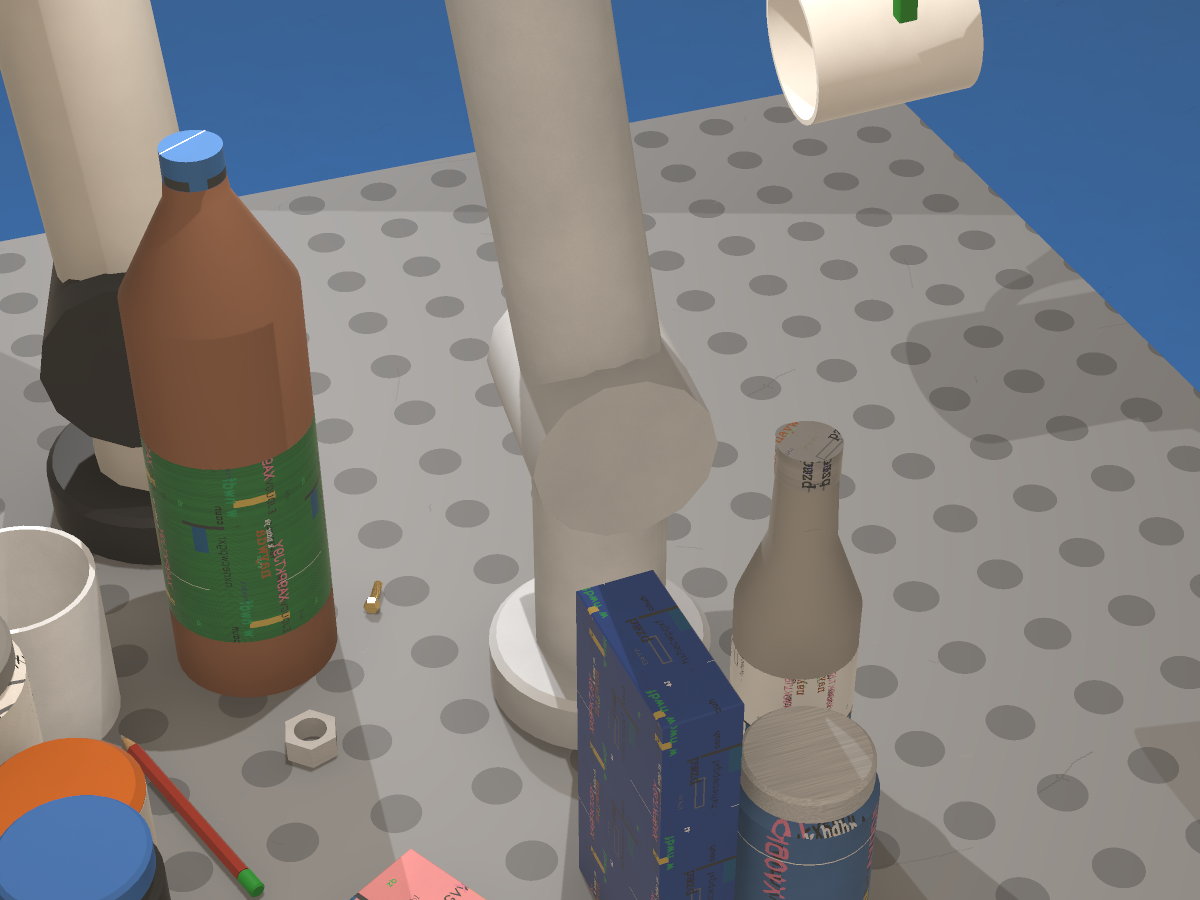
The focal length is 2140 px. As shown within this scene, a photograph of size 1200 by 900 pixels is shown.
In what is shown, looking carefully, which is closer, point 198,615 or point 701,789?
point 701,789

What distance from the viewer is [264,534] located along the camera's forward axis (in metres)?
1.083

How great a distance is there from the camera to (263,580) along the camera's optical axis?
1100mm

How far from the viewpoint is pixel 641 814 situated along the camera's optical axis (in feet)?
3.051

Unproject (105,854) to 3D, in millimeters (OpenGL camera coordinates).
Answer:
(-198, -162, -857)

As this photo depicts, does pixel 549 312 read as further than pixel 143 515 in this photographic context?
No

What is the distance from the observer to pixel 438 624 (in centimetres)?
119.2

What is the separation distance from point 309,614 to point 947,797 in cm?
34.5

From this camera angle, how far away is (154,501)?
1.091 meters

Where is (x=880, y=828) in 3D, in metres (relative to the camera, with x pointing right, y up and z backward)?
(0.140, -0.189, -1.072)

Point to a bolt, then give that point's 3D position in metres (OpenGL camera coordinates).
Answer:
[373,598], at (-0.127, -0.083, -1.198)

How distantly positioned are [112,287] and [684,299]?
1.471ft

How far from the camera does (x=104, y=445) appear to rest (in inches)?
48.22

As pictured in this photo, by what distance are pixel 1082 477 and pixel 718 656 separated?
0.904 feet

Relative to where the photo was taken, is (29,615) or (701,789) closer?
(701,789)

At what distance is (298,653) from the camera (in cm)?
114.1

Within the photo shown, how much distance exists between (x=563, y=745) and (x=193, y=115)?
2.380 m

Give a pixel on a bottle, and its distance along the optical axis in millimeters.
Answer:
(228, 432), 1039 millimeters

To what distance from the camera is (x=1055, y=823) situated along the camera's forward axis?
3.525 feet
